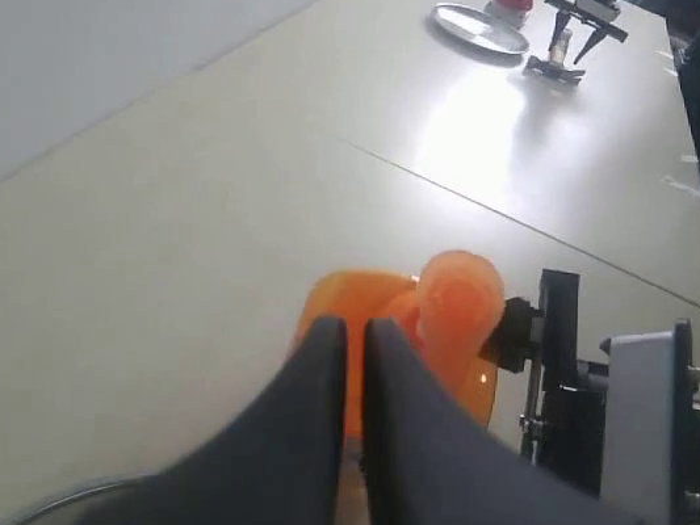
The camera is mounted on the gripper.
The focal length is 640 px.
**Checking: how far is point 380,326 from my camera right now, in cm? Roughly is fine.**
~11 centimetres

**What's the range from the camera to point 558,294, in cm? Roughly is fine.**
~33 centimetres

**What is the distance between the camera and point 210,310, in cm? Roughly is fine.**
~53 centimetres

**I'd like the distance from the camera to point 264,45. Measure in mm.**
~884 millimetres

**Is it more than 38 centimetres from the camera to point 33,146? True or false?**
true

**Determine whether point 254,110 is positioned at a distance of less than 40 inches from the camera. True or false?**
true

